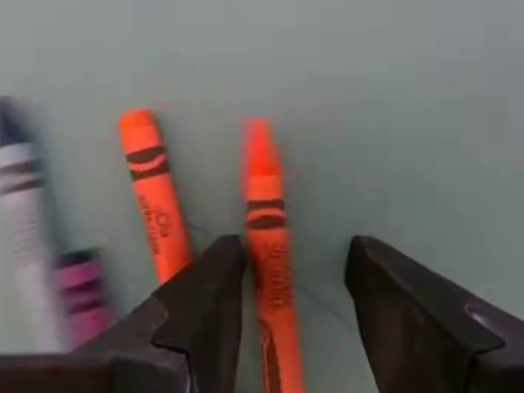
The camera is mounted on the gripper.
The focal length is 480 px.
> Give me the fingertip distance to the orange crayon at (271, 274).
0.008 meters.
